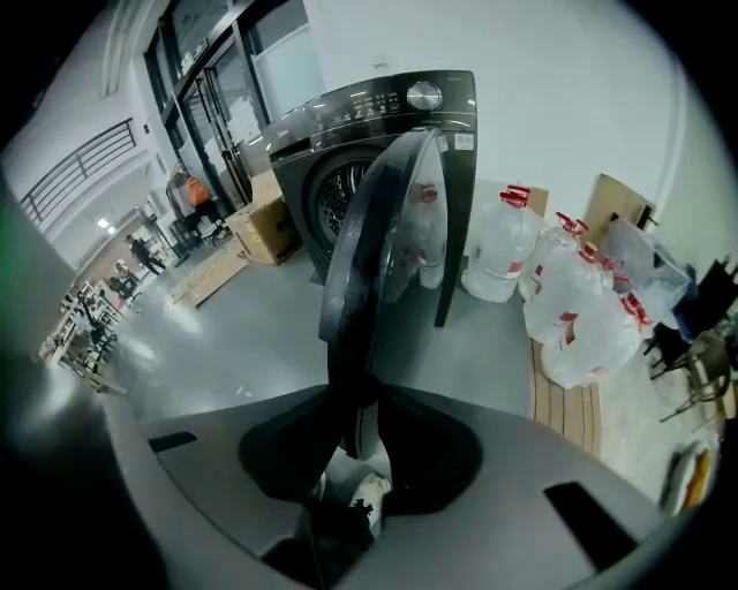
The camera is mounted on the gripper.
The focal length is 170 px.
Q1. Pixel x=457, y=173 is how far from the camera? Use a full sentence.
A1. In this image, the depth of pixel x=457, y=173 is roughly 11.2 in.

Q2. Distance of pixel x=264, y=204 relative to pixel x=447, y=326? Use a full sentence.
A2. The distance separating pixel x=447, y=326 and pixel x=264, y=204 is roughly 54.4 in.

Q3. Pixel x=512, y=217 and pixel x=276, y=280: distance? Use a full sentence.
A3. Measured point to point, pixel x=512, y=217 and pixel x=276, y=280 are 53.4 in apart.

